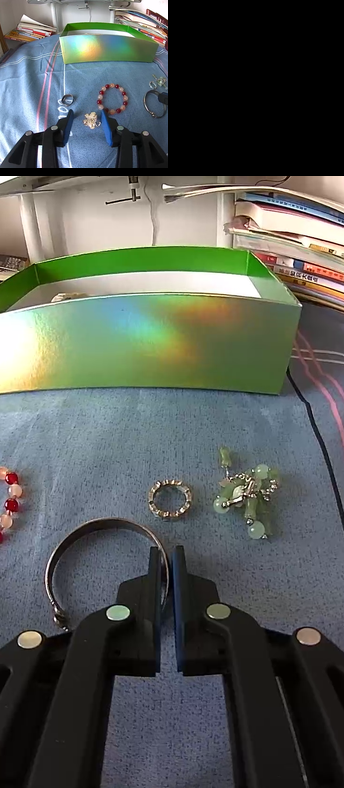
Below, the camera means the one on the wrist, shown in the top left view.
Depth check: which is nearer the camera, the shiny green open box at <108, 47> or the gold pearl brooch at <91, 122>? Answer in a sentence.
The gold pearl brooch sits closer.

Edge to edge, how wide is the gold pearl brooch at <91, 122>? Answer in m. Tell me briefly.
Approximately 0.021m.

